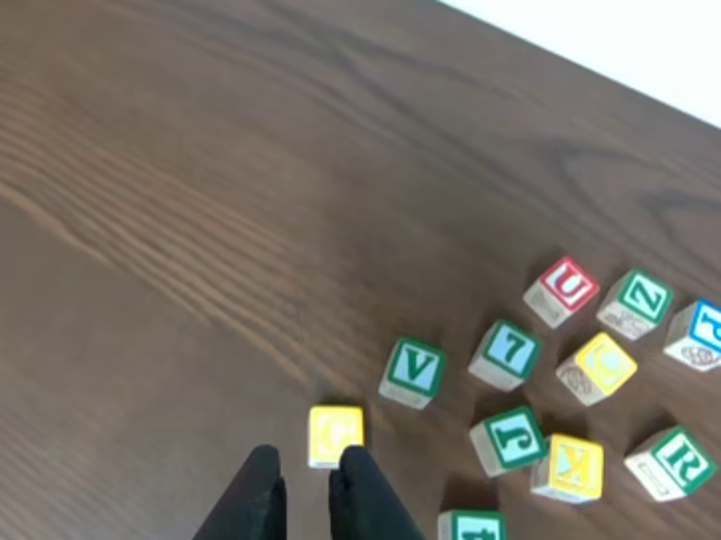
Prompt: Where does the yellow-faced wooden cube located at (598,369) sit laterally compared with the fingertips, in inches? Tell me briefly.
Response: I'd say 7.1 in right.

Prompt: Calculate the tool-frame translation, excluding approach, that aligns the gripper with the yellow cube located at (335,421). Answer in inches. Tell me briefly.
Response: It's 0.7 in right and 7.0 in down.

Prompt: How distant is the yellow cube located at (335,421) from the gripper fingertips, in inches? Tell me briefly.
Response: I estimate 11.2 in.

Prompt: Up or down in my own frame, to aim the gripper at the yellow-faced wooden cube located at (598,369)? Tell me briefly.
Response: You'd move down.

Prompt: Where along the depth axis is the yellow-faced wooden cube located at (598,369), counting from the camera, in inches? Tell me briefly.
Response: That's 15.6 in.

